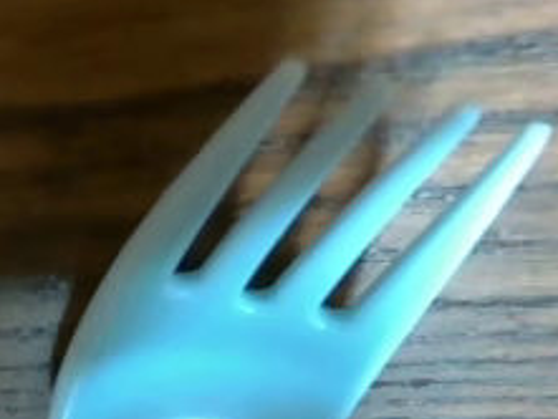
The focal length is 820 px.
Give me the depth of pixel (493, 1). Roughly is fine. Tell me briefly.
Pixel (493, 1) lies at roughly 6 centimeters from the camera.

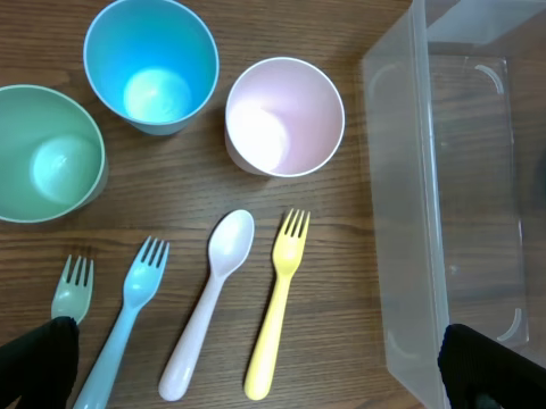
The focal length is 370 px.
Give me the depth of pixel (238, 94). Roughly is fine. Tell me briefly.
Pixel (238, 94) lies at roughly 25 centimeters from the camera.

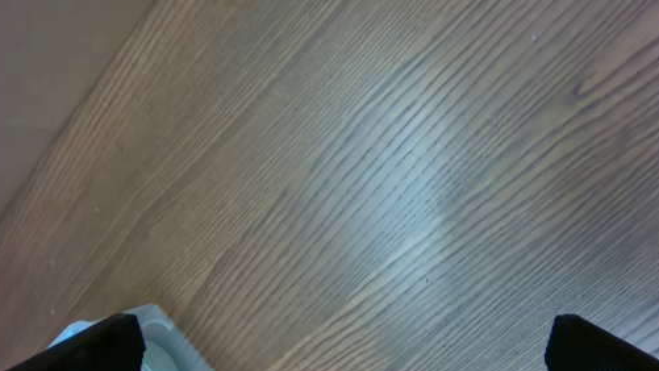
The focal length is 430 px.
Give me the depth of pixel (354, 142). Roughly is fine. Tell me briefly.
Pixel (354, 142) lies at roughly 40 centimeters from the camera.

